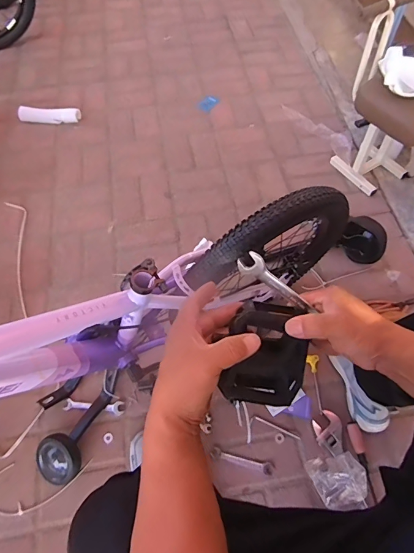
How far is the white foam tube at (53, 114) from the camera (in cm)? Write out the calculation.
Edges: (17, 114), (81, 117)
Actual span across the view ≈ 25.0 cm
Apparent span = √((81 - 17)² + (117 - 114)²) = 64 px
Focal length ≈ 370 px
Distance = focal length · actual span / apparent span = 370 · 25.0 / 64 = 144.5 cm
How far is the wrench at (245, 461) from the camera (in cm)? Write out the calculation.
Edges: (210, 452), (273, 470)
Actual span across the view ≈ 15.4 cm
Apparent span = √((273 - 210)² + (470 - 452)²) = 66 px
Distance = focal length · actual span / apparent span = 370 · 15.4 / 66 = 86.3 cm
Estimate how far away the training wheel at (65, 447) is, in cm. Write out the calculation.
Edges: (110, 370), (55, 485)
Actual span across the view ≈ 30.0 cm
Apparent span = √((110 - 55)² + (485 - 370)²) = 127 px
Distance = focal length · actual span / apparent span = 370 · 30.0 / 127 = 87.4 cm
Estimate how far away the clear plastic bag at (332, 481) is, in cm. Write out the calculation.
Edges: (307, 474), (366, 474)
Actual span across the view ≈ 12.7 cm
Apparent span = 366 - 307 = 59 px
Distance = focal length · actual span / apparent span = 370 · 12.7 / 59 = 79.6 cm
